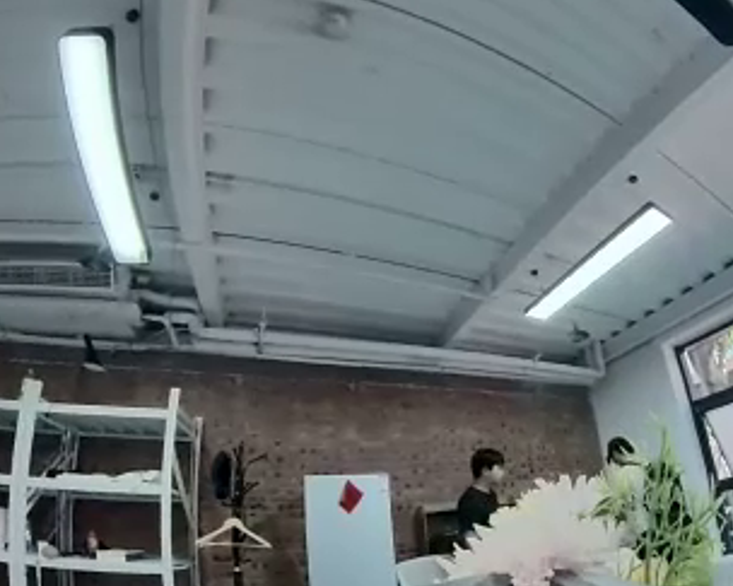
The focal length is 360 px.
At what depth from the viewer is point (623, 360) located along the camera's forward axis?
310.4 cm

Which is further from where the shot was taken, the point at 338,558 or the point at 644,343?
the point at 644,343

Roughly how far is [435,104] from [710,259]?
240.8 centimetres

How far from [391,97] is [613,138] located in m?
1.066

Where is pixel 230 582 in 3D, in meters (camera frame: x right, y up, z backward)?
(-1.105, -1.830, -2.120)

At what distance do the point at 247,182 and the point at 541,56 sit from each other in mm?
1553

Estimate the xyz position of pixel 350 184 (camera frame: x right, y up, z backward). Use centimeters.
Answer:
(-9.9, 58.3, -209.7)

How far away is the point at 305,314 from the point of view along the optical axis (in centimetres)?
324.8

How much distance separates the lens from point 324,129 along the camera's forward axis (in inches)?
71.86

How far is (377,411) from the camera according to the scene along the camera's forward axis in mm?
3002

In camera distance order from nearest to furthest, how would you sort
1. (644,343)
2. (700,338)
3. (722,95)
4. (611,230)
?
(722,95) → (611,230) → (700,338) → (644,343)

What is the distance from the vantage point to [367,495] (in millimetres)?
2089

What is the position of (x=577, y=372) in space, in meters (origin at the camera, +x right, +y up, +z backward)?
(2.020, -0.727, -3.085)

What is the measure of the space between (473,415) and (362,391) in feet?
3.400

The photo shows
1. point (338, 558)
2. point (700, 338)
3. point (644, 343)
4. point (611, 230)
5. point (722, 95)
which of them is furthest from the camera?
point (644, 343)

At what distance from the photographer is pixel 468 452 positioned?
2907 mm

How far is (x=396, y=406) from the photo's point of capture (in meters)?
3.048

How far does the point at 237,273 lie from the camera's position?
280.9 cm

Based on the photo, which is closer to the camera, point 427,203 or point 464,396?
point 427,203

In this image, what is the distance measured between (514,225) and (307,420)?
2.096m

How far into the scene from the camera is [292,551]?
90.83 inches

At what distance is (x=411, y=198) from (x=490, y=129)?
0.602 m

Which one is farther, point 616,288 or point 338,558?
point 616,288
